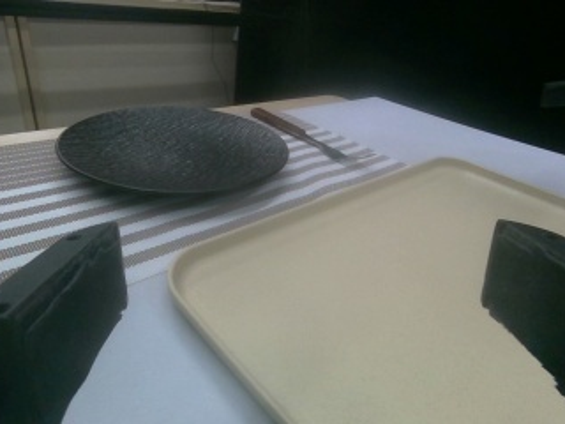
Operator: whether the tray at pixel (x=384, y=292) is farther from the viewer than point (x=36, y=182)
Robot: No.
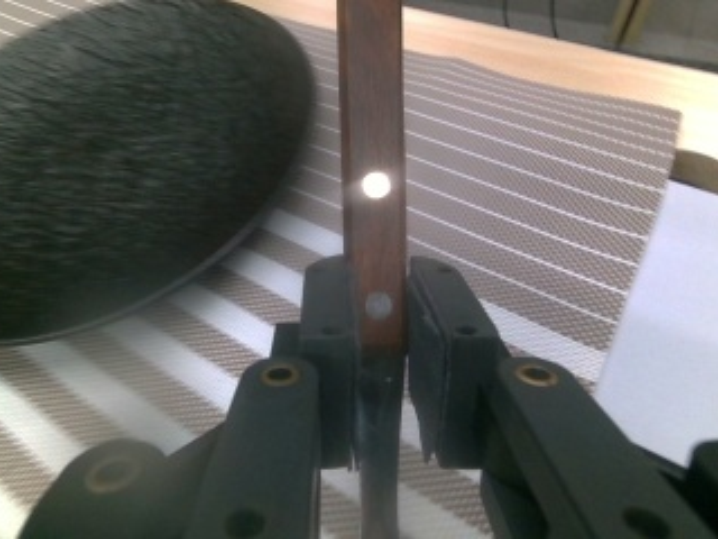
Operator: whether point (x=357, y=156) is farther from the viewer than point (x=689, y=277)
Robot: No.
